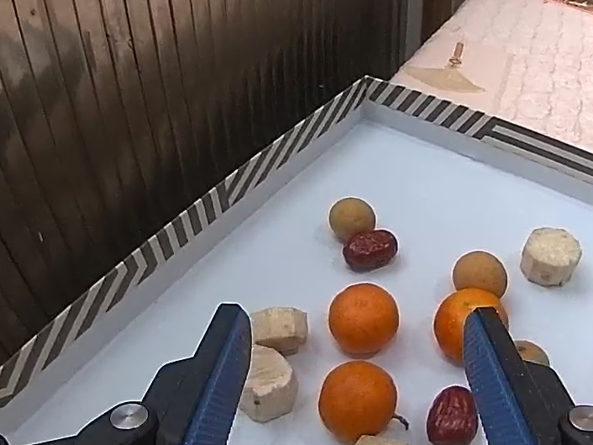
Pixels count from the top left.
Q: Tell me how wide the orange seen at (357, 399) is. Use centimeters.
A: I'd put it at 3.2 cm.
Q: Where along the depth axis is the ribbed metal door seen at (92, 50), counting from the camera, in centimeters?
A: Roughly 30.6 cm.
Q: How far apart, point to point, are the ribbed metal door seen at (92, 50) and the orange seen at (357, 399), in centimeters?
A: About 27.6 cm apart.
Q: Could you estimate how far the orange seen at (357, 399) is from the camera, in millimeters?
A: 187 mm from the camera.
